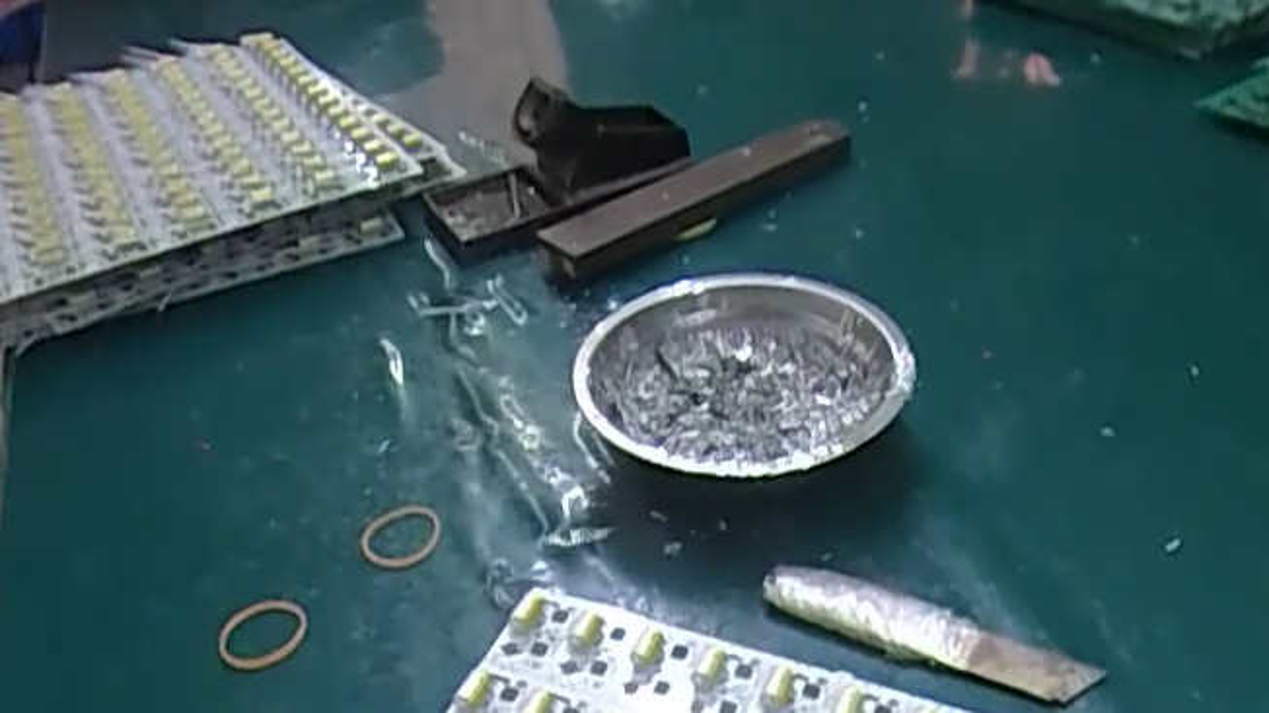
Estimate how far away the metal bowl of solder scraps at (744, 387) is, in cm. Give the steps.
Edge pixels: (571, 374), (916, 374)
Physical span across the line of sight ≈ 13.6 cm
Apparent span = 916 - 571 = 345 px
Focal length ≈ 1110 px
Distance = focal length · physical span / apparent span = 1110 · 13.6 / 345 = 43.8 cm
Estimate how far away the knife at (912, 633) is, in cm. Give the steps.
Edge pixels: (764, 579), (1087, 690)
Physical span across the line of sight ≈ 11.0 cm
Apparent span = √((1087 - 764)² + (690 - 579)²) = 342 px
Distance = focal length · physical span / apparent span = 1110 · 11.0 / 342 = 35.7 cm
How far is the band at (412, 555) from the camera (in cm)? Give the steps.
Edge pixels: (359, 537), (440, 537)
Physical span across the line of sight ≈ 3.1 cm
Apparent span = 440 - 359 = 81 px
Distance = focal length · physical span / apparent span = 1110 · 3.1 / 81 = 42.5 cm
